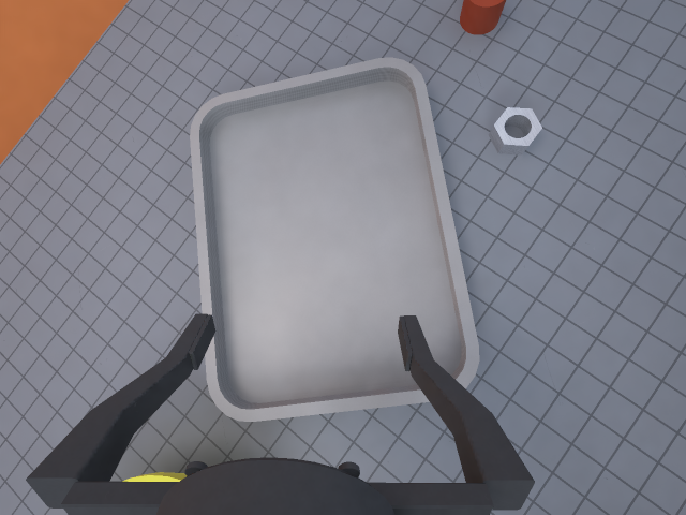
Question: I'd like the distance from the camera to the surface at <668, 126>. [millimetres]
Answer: Close to 223 millimetres.

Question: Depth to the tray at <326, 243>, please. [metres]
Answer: The camera is 0.241 metres from the tray at <326, 243>.

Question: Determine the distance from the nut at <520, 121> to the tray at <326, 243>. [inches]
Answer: About 6.0 inches apart.

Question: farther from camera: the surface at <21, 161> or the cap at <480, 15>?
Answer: It would be the surface at <21, 161>.

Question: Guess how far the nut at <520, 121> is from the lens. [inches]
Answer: Roughly 9.1 inches.

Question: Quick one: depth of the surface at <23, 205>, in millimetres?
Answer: 286 millimetres.

